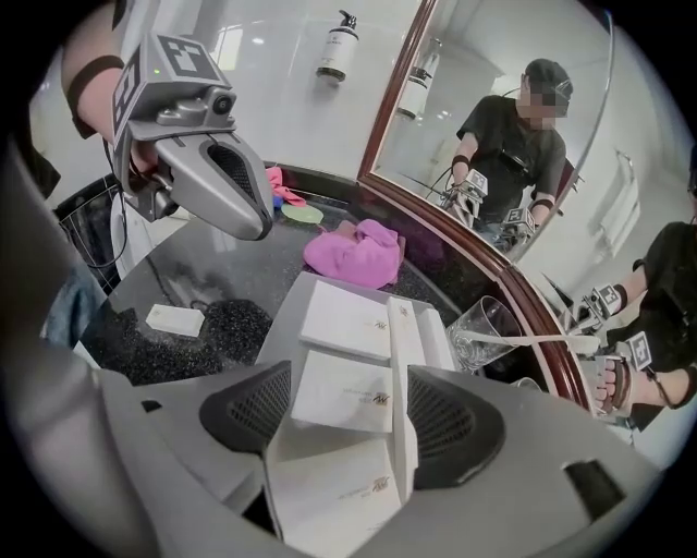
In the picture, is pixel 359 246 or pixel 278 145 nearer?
pixel 359 246

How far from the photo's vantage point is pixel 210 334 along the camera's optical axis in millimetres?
149

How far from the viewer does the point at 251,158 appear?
0.12 meters

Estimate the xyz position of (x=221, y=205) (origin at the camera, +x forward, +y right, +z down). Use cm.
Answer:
(8.3, -8.2, -4.9)

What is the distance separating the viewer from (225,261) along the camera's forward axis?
22.5 cm

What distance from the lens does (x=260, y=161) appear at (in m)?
0.13

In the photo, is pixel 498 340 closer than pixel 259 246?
Yes

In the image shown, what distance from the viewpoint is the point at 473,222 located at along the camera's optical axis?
23.3 centimetres

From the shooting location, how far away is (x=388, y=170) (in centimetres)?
33.2

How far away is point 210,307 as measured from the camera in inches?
6.64

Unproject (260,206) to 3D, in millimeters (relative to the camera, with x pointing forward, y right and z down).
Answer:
(110, -68, -58)

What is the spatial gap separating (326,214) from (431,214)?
0.883ft

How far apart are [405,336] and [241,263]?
0.25 metres

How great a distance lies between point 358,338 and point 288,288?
135mm

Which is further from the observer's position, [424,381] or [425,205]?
[425,205]

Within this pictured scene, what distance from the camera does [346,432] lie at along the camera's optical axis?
89 mm
